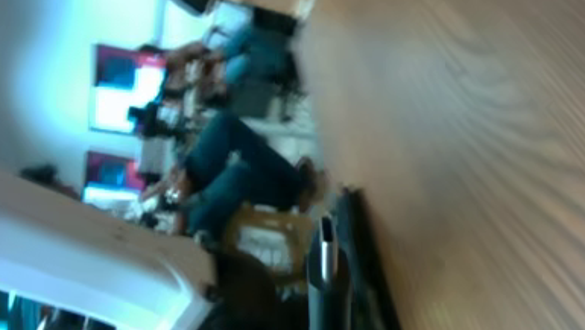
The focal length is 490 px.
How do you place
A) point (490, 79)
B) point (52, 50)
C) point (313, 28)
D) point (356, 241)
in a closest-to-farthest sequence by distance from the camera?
point (490, 79)
point (356, 241)
point (313, 28)
point (52, 50)

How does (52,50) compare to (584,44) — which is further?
(52,50)

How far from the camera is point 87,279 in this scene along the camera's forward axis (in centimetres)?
31.4

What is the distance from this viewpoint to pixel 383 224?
17.57 inches

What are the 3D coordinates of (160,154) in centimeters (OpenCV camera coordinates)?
(-84.9, -6.6, 333.0)

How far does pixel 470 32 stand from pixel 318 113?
0.333 metres

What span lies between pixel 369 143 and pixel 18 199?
31.1 centimetres

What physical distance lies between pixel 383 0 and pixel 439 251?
282 millimetres

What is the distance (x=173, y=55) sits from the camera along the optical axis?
136.37 inches

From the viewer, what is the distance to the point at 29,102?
13.159ft

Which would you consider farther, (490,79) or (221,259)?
(221,259)

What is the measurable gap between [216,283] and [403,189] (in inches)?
6.87

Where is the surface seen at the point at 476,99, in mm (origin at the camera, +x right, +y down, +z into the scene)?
(129, -46, 334)

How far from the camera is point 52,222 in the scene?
12.06 inches

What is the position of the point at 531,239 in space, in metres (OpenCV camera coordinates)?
(0.137, 0.043, 0.267)

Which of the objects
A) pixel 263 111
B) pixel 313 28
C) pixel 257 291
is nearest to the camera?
pixel 257 291

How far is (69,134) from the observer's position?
13.188 ft

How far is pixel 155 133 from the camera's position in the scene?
3.291 m

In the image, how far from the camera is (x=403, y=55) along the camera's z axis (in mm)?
452

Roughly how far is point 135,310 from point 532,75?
29.2 cm

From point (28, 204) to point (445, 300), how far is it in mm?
276

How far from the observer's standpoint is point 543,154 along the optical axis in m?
0.267
